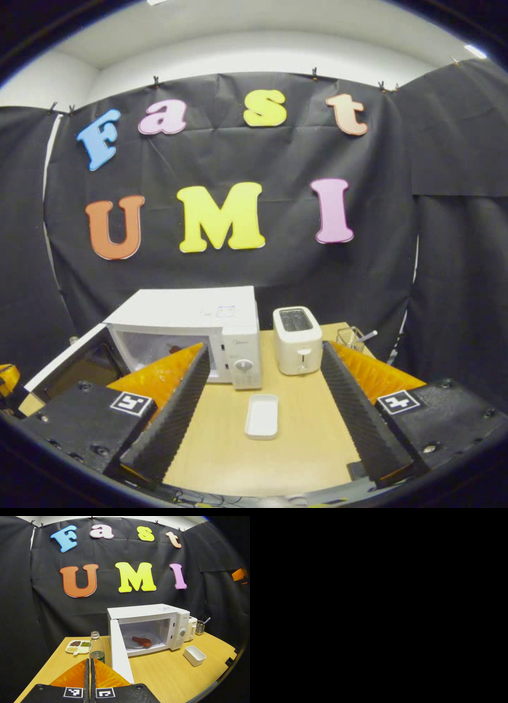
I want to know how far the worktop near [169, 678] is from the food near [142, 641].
About 0.277 m
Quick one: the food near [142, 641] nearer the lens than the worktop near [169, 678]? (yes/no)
No
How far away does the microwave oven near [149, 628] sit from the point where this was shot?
About 0.713 m
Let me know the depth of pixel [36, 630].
About 0.629 m
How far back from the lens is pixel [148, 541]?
About 0.904 m
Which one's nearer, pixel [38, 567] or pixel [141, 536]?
Pixel [38, 567]
